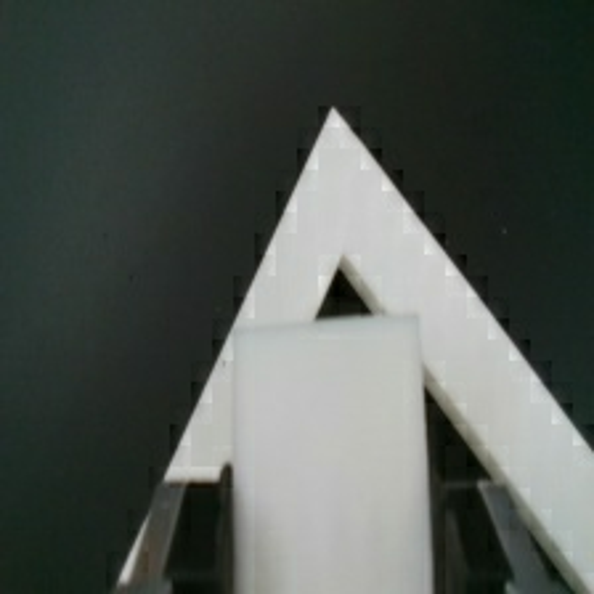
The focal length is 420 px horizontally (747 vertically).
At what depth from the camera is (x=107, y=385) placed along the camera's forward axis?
0.562 feet

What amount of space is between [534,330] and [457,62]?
67 millimetres

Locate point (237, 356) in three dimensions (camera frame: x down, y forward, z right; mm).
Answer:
(8, 90, -14)

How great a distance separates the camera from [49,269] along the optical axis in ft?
0.57

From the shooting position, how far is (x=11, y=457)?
0.17m

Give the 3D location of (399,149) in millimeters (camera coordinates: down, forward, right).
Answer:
(-33, 170, 40)

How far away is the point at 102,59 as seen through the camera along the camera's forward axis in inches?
6.94

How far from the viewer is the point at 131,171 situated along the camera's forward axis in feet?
0.57

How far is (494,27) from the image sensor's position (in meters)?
0.17

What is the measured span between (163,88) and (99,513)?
10.1cm

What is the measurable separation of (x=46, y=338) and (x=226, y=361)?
8.7cm

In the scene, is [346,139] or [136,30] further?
[136,30]

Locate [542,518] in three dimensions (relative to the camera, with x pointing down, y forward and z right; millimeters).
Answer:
(41, 135, 77)

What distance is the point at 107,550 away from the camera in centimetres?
16.9

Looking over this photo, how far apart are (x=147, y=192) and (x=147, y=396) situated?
47mm

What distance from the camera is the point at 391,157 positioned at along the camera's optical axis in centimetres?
17.0

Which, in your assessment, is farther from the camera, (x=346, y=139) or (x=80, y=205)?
(x=80, y=205)

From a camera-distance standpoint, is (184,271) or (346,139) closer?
(346,139)

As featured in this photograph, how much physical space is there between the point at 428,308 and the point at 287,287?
47mm

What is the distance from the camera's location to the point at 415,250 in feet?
0.46

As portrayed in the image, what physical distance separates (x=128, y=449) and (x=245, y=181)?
7.7 cm
